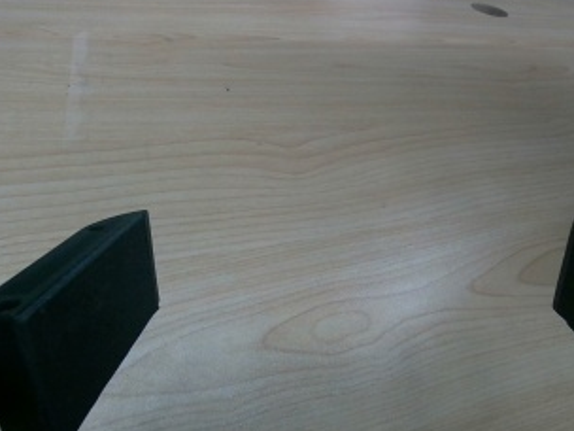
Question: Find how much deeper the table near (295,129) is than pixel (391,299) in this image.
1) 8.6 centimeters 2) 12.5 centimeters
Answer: 1)

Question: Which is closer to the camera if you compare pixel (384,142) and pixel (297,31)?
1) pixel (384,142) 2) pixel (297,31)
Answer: 1)

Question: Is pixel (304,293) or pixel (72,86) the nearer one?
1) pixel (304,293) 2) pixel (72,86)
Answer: 1)

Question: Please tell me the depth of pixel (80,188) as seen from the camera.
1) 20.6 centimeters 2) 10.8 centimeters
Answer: 1)

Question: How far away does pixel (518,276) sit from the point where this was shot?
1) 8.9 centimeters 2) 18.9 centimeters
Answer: 2)

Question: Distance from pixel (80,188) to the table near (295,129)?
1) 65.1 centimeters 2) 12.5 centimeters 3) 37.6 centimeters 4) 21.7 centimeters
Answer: 2)

